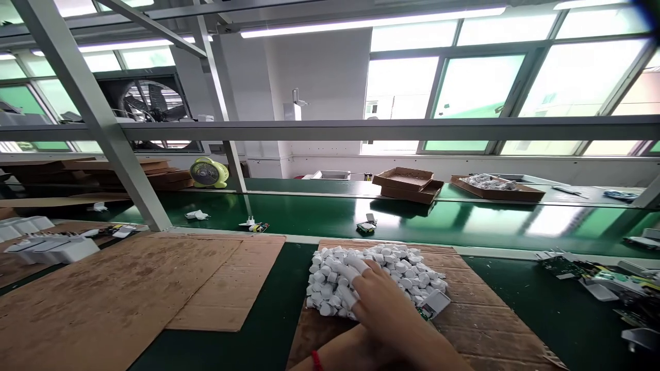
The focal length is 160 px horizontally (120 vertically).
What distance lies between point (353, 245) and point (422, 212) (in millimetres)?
534

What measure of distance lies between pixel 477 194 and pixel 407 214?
430 mm

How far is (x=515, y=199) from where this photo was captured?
33.73 inches

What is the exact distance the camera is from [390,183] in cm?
87.0

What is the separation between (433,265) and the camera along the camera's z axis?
40.6 centimetres

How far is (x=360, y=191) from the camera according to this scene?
1.156 metres

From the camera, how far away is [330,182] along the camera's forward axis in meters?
1.217

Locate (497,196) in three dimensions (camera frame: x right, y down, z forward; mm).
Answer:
(911, 88, 864)

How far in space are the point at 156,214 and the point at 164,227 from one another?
78 millimetres

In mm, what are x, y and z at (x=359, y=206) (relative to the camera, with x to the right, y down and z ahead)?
(553, 491, 2743)

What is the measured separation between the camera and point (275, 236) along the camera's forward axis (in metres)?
0.525

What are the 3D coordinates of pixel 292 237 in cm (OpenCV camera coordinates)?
(-11.2, 22.8, 51.8)

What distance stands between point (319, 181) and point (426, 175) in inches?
29.77

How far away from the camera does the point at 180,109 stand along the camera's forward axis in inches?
96.30

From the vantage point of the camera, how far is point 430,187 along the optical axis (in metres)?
1.241

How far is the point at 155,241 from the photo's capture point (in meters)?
0.506
